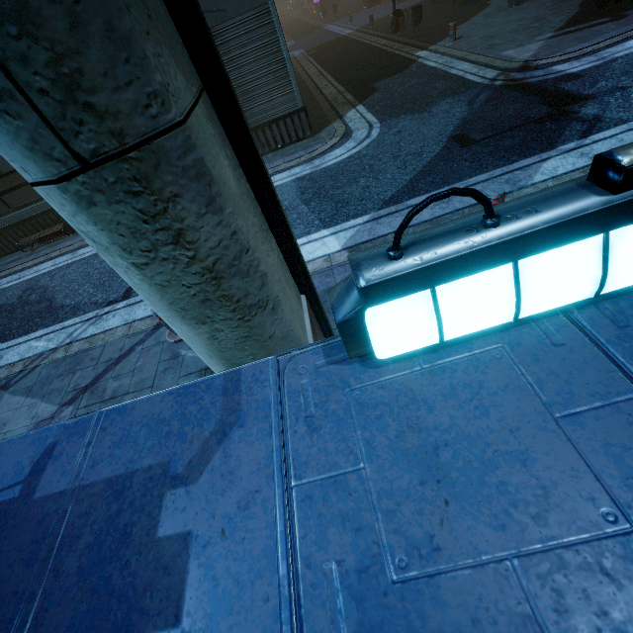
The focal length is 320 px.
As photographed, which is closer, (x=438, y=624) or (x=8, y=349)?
(x=438, y=624)

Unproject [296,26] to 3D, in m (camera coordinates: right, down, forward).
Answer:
(-2.27, -32.56, 35.50)

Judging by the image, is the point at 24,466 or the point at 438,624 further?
the point at 24,466

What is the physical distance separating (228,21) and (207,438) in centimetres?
969

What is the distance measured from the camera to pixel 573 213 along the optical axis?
3.23 ft

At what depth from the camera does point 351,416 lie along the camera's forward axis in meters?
1.21

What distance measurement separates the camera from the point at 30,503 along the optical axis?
4.53ft

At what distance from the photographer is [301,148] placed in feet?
29.4

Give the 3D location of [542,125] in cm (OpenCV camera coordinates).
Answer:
(433, -366, 606)

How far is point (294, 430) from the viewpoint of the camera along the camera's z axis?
1.24 m

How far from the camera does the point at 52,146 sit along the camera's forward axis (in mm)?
1193

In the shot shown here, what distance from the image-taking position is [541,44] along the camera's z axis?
28.9 ft

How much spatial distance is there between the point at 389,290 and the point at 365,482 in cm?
64

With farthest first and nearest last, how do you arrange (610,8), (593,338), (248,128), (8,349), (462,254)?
1. (610,8)
2. (8,349)
3. (248,128)
4. (593,338)
5. (462,254)

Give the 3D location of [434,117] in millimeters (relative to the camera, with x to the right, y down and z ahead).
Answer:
(2912, -4910, 7797)

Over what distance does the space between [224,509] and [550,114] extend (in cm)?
851

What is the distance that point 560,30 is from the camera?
9094 millimetres

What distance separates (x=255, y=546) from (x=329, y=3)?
49332 millimetres

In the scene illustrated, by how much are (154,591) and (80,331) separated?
6495 mm

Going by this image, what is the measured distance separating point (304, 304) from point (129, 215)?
1776mm

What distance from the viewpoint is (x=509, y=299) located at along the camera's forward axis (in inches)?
44.3

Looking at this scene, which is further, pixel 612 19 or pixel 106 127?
pixel 612 19

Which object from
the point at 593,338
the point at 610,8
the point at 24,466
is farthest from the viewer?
the point at 610,8
